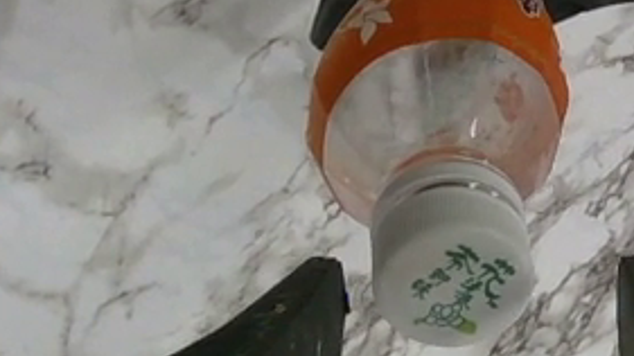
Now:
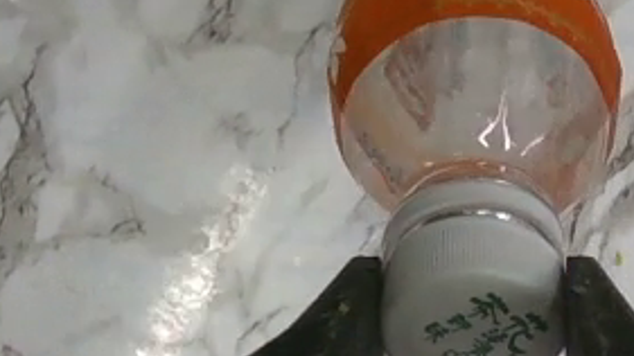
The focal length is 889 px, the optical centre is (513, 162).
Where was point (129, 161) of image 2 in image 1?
[60, 105]
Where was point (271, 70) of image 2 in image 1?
[223, 64]
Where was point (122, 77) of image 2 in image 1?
[84, 26]
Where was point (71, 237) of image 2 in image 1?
out of view
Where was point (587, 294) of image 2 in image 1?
on the gripper
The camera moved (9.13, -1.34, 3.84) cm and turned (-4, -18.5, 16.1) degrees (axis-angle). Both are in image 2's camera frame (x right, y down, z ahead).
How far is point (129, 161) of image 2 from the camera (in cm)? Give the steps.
Match in image 1: (60, 105)
Lens distortion: small
With the camera's turn undone = (60, 105) rotated by (4, 18.5, -16.1) degrees = (370, 129)
Disparity in x = 370 - 129 = 241 px
Pixels from centre = 370 - 513 = -143 px
Depth = (focal length × move right - pixels from centre × move ahead) / disparity = (889 × 9.13 - (-143) × 3.84) / 241 = (8116.57 - (-549.12)) / 241 = 8665.69 / 241 = 36.0 cm
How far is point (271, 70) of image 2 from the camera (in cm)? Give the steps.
Match in image 1: (223, 64)
Lens distortion: small
With the camera's turn undone = (223, 64) rotated by (4, 18.5, -16.1) degrees = (492, 49)
Disparity in x = 492 - 271 = 221 px
Pixels from centre = 492 - 513 = -21 px
Depth = (focal length × move right - pixels from centre × move ahead) / disparity = (889 × 9.13 - (-21) × 3.84) / 221 = (8116.57 - (-80.64)) / 221 = 8197.21 / 221 = 37.1 cm
